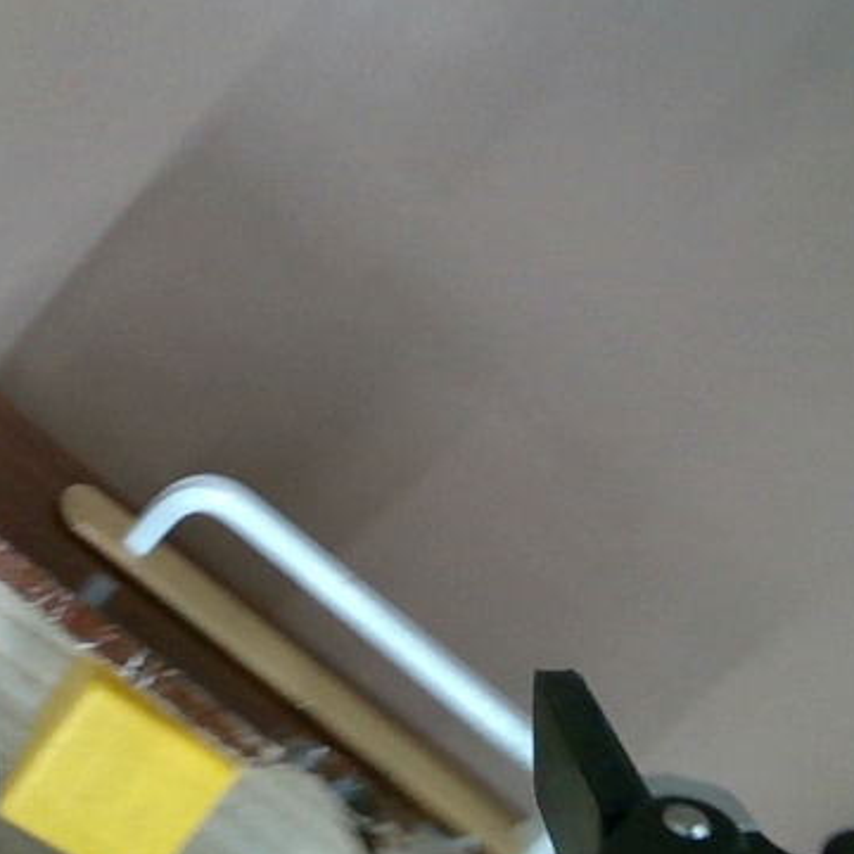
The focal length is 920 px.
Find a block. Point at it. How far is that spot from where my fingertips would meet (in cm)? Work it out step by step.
Where the fingertips would meet: at (263, 691), depth ≈ 16.4 cm
Block: at (119, 779), depth ≈ 23.9 cm
Forward = object depth − fingertip depth = 23.9 − 16.4 = 7.5 cm
Right of the fingertips ≈ -4.3 cm
Down from the fingertips ≈ 5.1 cm
Distance = √(forward² + right² + down²) = √(7.5² + (-4.3)² + 5.1²) = 10.0 cm
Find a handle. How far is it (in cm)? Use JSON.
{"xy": [319, 580], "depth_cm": 26.1}
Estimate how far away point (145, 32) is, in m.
0.359
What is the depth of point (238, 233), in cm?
37.9
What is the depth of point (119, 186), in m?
0.372
